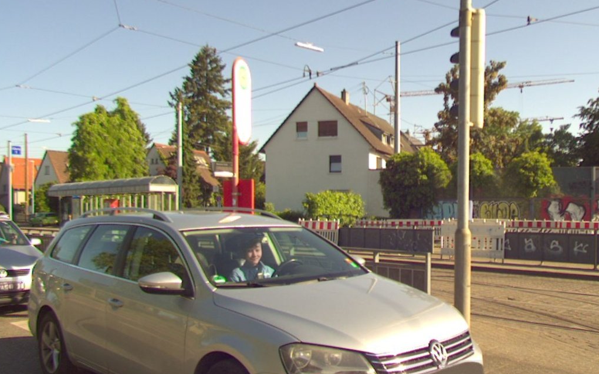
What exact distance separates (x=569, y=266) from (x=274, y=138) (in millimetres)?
37512

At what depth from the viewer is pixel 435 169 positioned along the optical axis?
95.4ft

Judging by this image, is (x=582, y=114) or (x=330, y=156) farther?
(x=582, y=114)

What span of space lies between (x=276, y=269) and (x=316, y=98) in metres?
43.9

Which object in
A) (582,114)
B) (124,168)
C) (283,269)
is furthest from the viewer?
(124,168)

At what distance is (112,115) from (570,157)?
4606 cm

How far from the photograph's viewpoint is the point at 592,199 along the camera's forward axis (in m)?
26.2

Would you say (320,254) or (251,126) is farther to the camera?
(251,126)

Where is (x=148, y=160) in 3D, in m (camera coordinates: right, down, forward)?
(-19.38, -3.33, 81.04)

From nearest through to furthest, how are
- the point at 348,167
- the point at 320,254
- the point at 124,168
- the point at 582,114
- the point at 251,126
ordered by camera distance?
1. the point at 320,254
2. the point at 251,126
3. the point at 348,167
4. the point at 582,114
5. the point at 124,168

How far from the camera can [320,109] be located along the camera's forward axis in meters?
48.5

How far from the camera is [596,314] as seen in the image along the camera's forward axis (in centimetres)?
834

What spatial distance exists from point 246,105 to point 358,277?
4.51 meters

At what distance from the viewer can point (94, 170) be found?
196ft

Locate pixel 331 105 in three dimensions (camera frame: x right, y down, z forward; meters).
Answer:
(2.73, -6.49, 48.80)

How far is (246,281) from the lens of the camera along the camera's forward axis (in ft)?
16.9

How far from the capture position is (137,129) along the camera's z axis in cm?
6626

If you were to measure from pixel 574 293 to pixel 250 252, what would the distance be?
810 cm

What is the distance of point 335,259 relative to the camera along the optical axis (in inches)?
192

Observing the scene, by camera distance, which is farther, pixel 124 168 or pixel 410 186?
pixel 124 168

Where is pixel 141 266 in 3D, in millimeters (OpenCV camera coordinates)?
(-1184, 596, 4673)

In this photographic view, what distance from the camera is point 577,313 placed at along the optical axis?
856 centimetres

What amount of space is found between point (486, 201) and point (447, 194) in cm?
209
